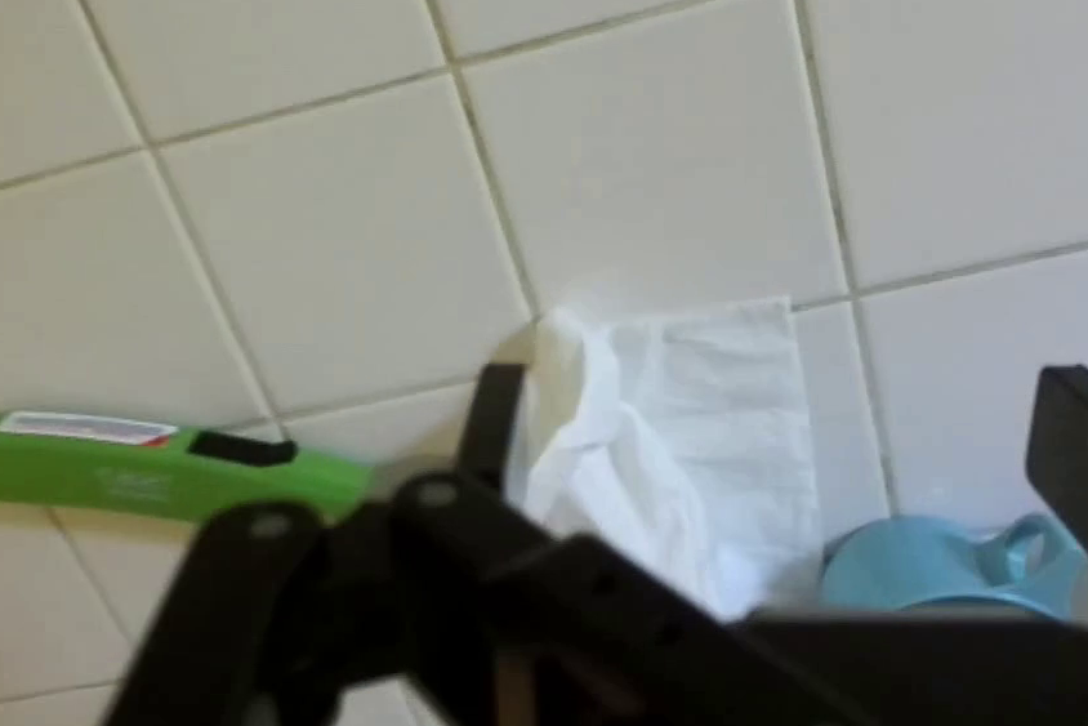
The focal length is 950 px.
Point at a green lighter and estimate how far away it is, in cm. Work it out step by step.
Pixel: (66, 461)
Edges: (157, 516), (167, 425)
Apparent span = √((167 − 157)² + (516 − 425)²) = 92 px
True span ≈ 3.4 cm
Depth = focal length × true span / apparent span = 950 × 3.4 / 92 = 35.1 cm
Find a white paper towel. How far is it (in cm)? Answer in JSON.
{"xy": [668, 428], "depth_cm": 35.3}
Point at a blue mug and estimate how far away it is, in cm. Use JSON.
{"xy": [914, 560], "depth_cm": 32.1}
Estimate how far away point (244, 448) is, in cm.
36.0
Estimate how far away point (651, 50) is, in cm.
30.5
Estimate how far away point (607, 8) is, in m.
0.300
